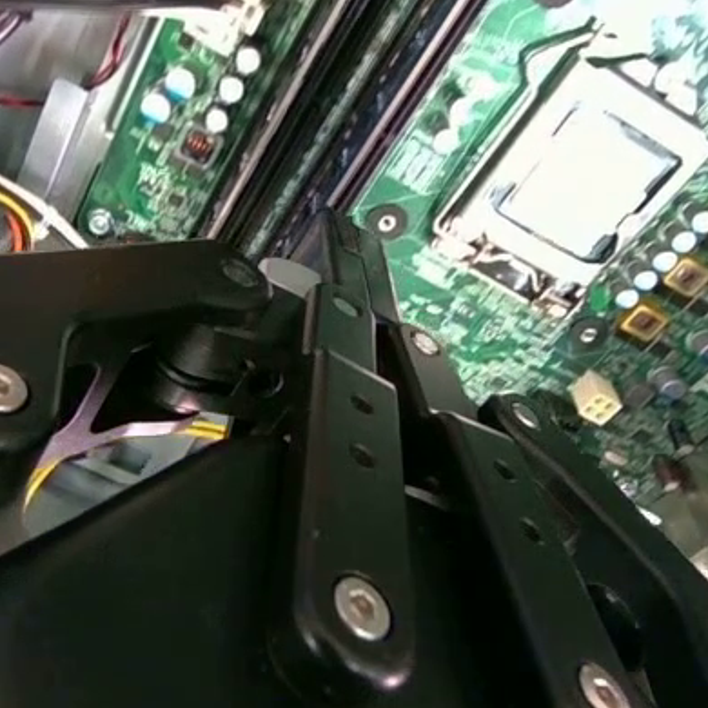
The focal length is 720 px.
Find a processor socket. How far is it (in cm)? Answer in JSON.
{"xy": [590, 155], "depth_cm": 18.9}
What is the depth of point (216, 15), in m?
0.155
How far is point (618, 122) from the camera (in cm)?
18.5
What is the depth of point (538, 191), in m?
0.196
